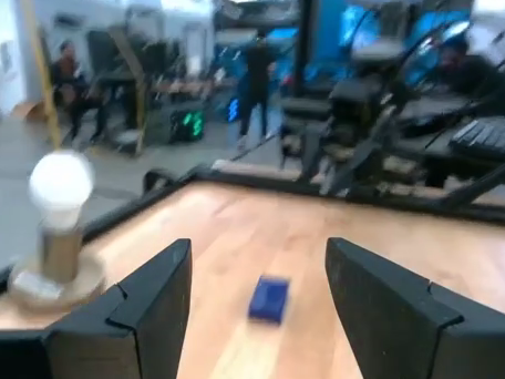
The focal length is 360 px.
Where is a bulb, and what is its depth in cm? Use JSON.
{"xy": [62, 173], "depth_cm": 34.8}
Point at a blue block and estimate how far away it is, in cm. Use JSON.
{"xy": [267, 306], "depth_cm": 36.7}
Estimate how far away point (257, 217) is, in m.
0.629
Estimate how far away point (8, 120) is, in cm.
564.8
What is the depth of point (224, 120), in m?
5.518
